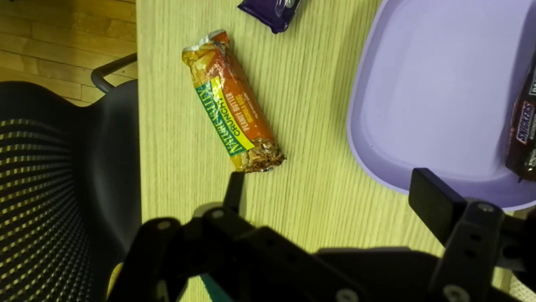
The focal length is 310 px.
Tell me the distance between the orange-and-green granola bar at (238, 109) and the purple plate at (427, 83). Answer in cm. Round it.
About 16 cm
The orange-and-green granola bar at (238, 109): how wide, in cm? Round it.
About 4 cm
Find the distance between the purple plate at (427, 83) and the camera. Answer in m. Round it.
About 0.25 m
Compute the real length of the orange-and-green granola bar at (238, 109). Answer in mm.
About 121 mm
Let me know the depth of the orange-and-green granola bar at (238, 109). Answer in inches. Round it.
About 10 in
